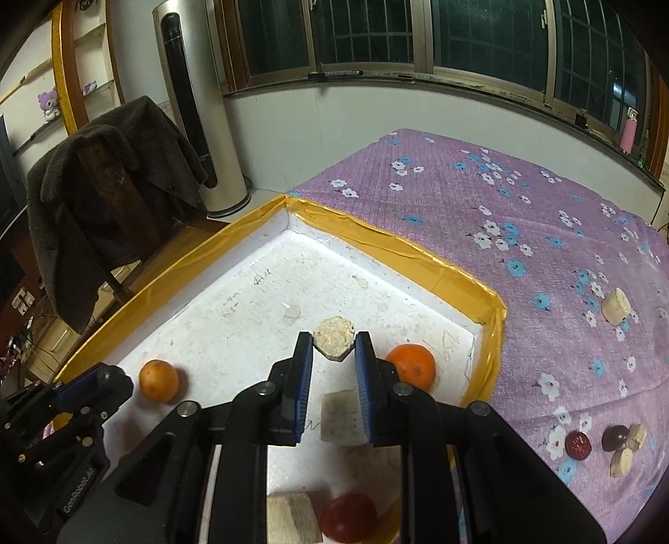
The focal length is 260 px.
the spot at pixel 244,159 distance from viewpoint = 69.1 in.
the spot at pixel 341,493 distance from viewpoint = 4.2 in.
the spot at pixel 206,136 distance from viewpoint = 50.9 in.
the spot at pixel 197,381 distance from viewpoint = 6.1 in.
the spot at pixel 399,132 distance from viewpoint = 19.4 in.
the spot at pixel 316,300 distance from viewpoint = 7.8 in.
